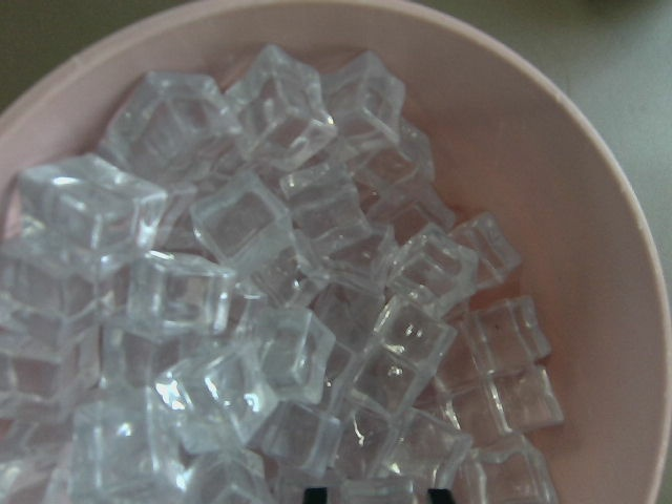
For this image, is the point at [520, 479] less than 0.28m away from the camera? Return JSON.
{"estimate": true}
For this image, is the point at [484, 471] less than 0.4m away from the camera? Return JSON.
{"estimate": true}
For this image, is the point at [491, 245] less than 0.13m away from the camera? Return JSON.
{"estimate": false}
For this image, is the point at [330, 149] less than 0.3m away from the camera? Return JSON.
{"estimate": true}
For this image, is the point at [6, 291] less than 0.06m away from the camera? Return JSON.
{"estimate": false}
